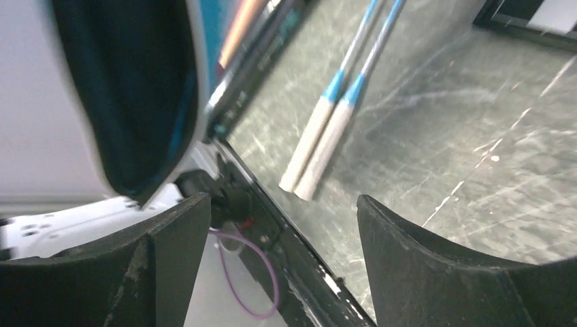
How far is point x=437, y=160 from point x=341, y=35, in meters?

0.251m

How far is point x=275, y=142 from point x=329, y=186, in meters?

0.139m

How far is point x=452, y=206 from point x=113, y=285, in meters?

0.365m

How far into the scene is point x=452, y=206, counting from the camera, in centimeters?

35.1cm

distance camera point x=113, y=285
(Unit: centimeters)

7.0cm

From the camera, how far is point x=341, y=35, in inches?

18.7in

